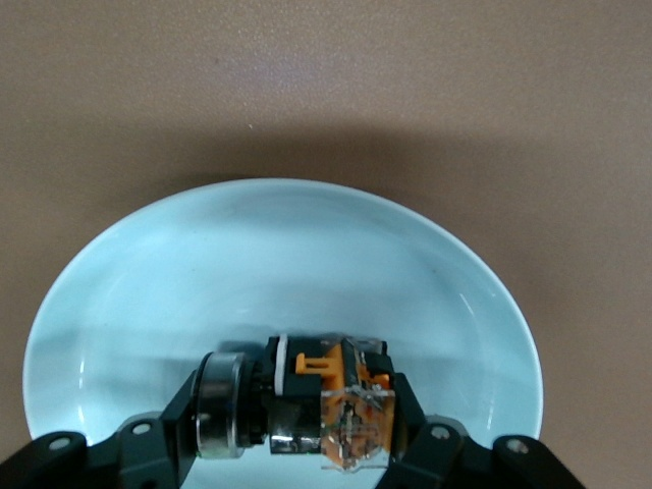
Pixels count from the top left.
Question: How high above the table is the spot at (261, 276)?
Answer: It's 0.0 inches up.

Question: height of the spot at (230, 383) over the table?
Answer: Its height is 1.0 inches.

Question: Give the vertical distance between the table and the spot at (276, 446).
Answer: It's 1.3 inches up.

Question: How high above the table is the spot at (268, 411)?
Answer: Its height is 1.2 inches.

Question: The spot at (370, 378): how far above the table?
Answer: Its height is 0.8 inches.

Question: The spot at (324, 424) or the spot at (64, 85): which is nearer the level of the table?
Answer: The spot at (64, 85) is lower.

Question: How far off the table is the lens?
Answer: The camera is at 5.2 inches.

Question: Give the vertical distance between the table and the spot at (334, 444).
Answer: Its height is 1.3 inches.

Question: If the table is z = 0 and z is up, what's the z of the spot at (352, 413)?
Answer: It's 1.2 inches up.

